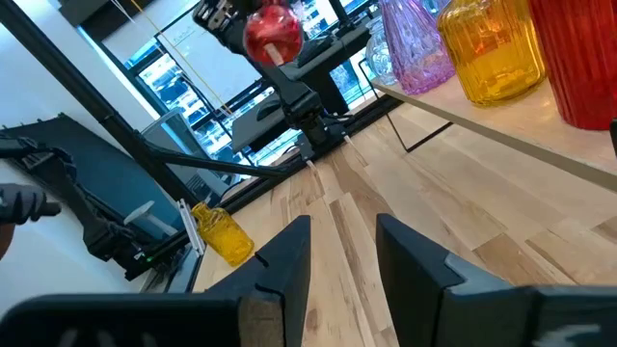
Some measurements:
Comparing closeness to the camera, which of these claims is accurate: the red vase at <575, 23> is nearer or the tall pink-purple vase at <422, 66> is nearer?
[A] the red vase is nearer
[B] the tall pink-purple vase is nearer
A
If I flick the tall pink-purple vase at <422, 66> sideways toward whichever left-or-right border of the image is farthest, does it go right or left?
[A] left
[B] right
A
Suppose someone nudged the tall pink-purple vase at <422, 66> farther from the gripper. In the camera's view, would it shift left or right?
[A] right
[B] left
A
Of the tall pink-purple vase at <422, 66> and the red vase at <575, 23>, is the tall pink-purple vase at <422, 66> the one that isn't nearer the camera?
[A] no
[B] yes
B
